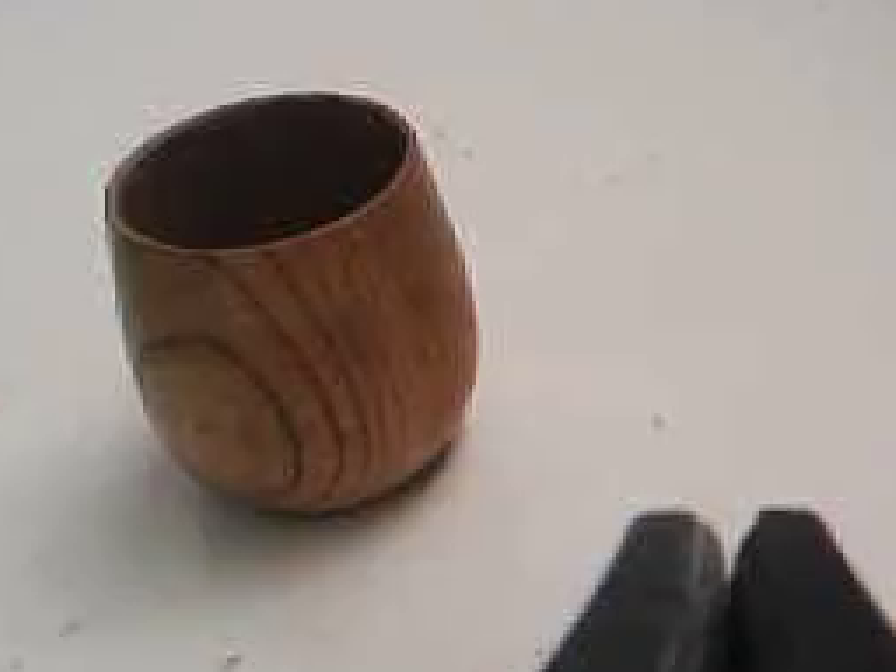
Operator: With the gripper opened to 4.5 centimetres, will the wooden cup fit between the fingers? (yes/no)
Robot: No.
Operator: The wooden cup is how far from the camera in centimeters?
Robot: 34.7 centimetres from the camera.
